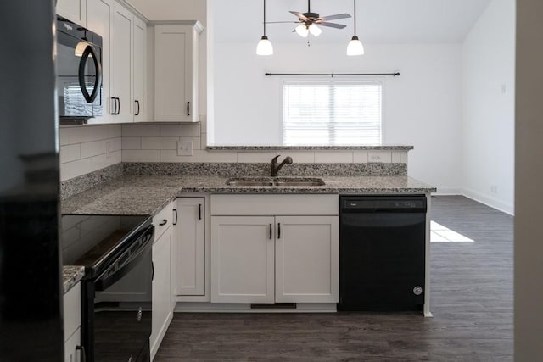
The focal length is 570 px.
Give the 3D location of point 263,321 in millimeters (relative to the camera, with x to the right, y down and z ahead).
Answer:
(-50, 878, 3580)

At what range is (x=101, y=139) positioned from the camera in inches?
149

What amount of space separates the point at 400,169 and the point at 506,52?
446cm

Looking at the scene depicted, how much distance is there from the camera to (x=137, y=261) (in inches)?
88.4

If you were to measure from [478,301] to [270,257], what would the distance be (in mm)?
1507

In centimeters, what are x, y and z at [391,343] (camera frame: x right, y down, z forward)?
(67, 91, 321)

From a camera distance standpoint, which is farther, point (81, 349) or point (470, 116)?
point (470, 116)

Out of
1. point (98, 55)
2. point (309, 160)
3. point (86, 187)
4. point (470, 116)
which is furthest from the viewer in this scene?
point (470, 116)

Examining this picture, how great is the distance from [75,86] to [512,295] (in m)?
3.25

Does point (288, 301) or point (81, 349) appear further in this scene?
point (288, 301)

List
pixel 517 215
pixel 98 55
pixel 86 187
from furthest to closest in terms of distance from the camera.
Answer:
pixel 86 187 → pixel 98 55 → pixel 517 215

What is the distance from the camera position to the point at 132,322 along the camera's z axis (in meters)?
2.13

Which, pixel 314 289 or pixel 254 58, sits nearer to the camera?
pixel 314 289

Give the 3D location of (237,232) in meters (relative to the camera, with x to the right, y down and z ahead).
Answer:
(-0.21, 0.33, 3.62)

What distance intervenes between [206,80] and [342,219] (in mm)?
1523

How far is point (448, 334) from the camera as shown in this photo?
3.34 metres

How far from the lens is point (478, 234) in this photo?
6.29 metres

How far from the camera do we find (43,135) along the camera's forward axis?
2.09ft

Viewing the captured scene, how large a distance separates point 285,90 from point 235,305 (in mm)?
6176

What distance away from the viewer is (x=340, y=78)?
942 centimetres

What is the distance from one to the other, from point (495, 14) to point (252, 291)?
6327 millimetres

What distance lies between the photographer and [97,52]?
8.65ft

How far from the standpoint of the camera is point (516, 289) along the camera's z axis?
4.99 ft
